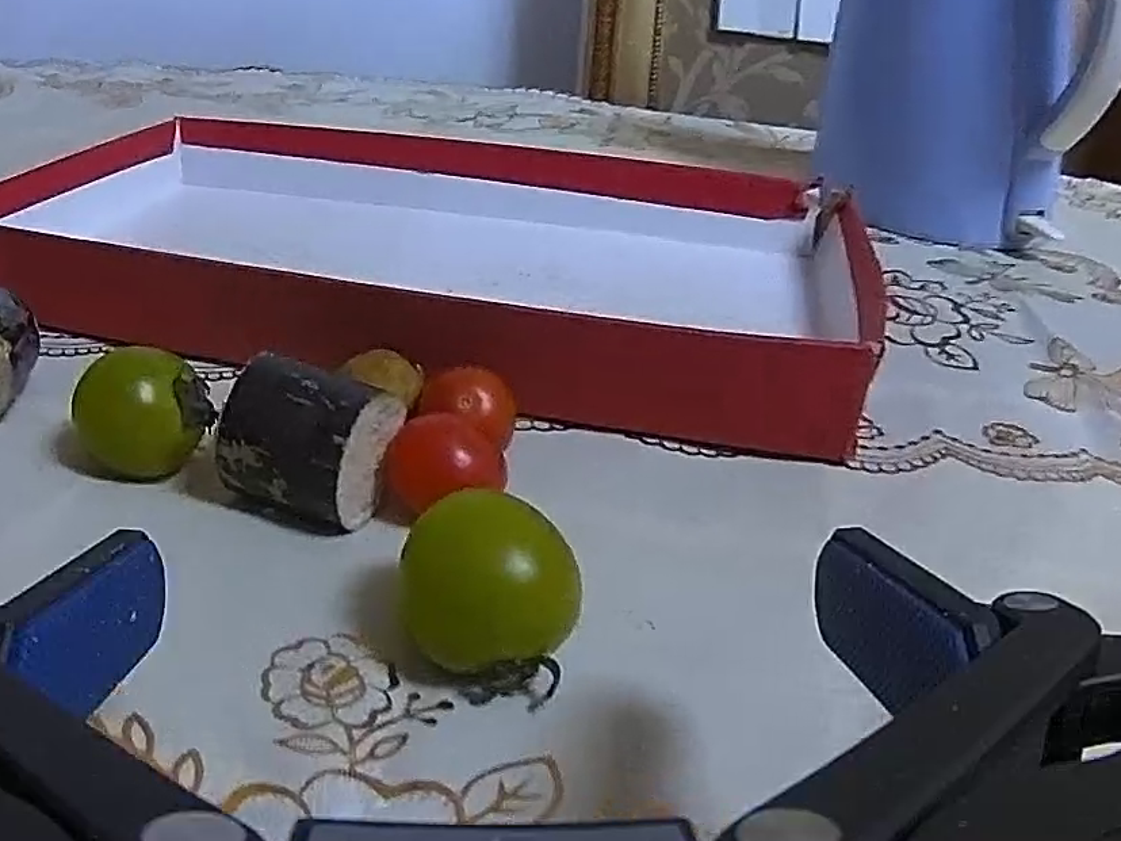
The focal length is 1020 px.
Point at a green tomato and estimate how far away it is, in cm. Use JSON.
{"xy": [485, 565], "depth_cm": 17.6}
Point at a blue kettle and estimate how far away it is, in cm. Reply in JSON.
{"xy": [959, 94], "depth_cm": 47.7}
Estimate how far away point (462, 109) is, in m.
0.734
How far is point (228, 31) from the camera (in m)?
1.116
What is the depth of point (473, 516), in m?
0.183
